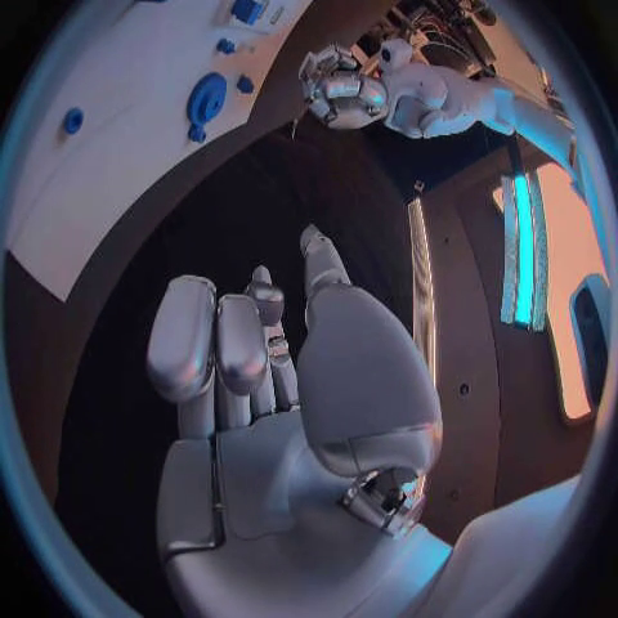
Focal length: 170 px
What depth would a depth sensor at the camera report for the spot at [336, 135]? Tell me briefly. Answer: From the lens, the spot at [336, 135] is about 1.33 meters away.
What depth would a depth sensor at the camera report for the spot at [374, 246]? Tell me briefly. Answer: From the lens, the spot at [374, 246] is about 1.27 meters away.
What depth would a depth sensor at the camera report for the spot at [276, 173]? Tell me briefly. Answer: From the lens, the spot at [276, 173] is about 0.81 meters away.
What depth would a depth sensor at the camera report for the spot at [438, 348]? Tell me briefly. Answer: From the lens, the spot at [438, 348] is about 1.32 meters away.
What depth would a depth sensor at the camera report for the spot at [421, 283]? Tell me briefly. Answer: From the lens, the spot at [421, 283] is about 1.63 meters away.
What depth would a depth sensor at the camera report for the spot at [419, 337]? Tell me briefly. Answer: From the lens, the spot at [419, 337] is about 1.40 meters away.
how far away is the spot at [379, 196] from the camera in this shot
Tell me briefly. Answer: Relative to the camera, the spot at [379, 196] sits at a depth of 1.57 meters.
